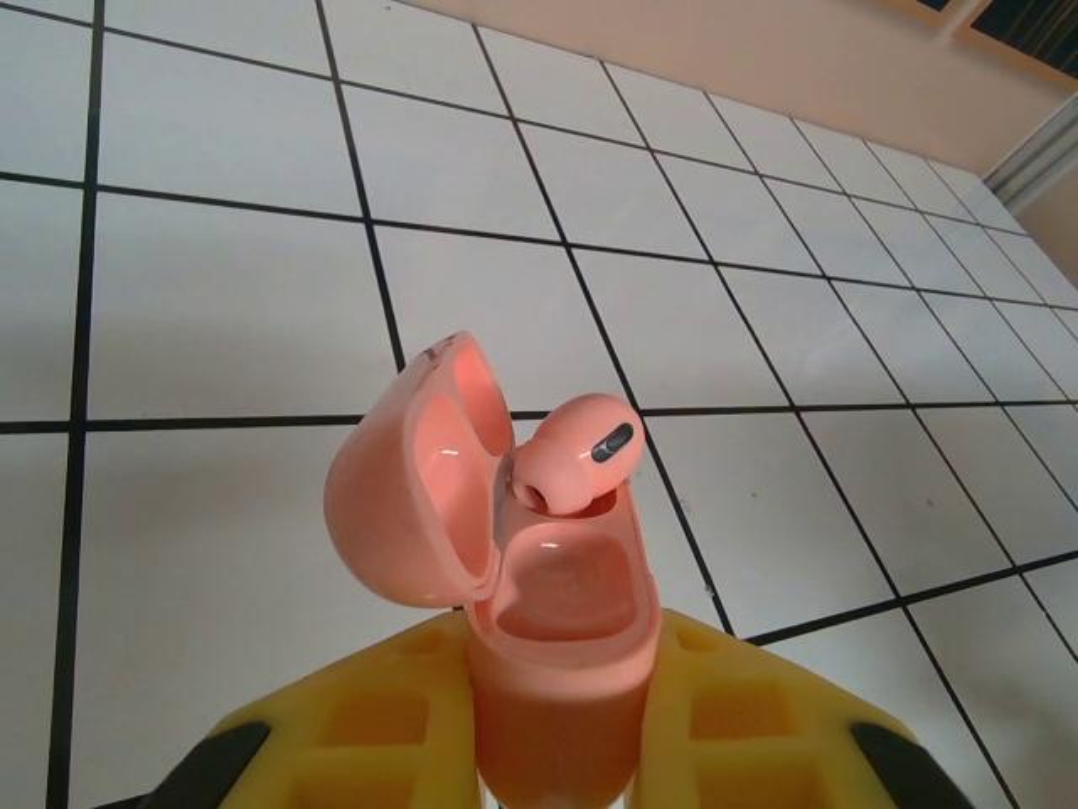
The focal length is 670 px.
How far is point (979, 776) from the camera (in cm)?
25.1
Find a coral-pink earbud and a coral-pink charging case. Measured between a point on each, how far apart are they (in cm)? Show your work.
Coral-pink earbud: pixel (585, 447), depth ≈ 9.6 cm
Coral-pink charging case: pixel (428, 523), depth ≈ 6.3 cm
Offset in the image plane ≈ 1.8 cm
Depth offset = 9.6 - 6.3 = 3.3 cm
Total distance = √(offset in the image plane² + depth offset²) = √(1.8² + 3.3²) = 3.8 cm
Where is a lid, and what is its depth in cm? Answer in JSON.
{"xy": [416, 479], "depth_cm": 6.3}
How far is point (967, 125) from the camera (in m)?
0.652
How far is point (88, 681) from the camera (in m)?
0.156
